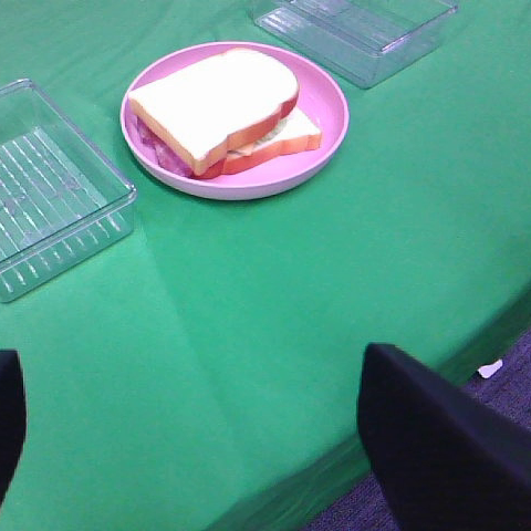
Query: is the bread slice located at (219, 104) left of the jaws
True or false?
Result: False
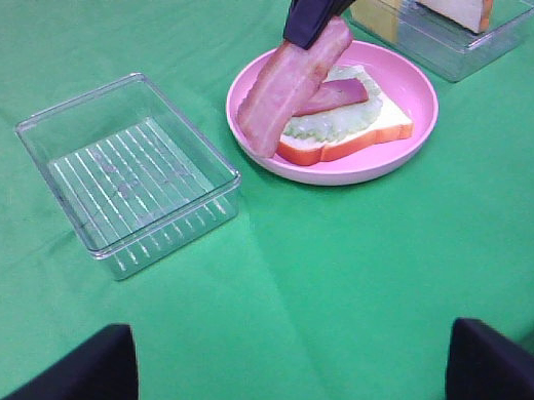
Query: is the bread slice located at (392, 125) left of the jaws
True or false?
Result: False
